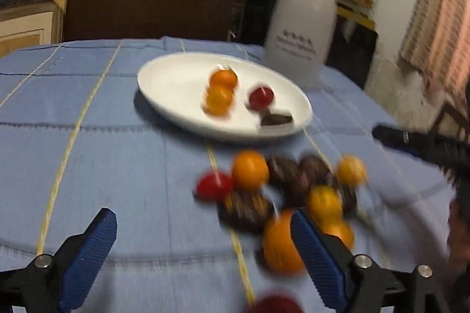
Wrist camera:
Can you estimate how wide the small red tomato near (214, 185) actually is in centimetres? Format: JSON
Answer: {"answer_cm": 3.1}
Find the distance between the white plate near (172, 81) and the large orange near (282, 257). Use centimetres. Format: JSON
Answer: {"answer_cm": 31.1}
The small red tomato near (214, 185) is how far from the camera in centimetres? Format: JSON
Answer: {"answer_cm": 20.4}
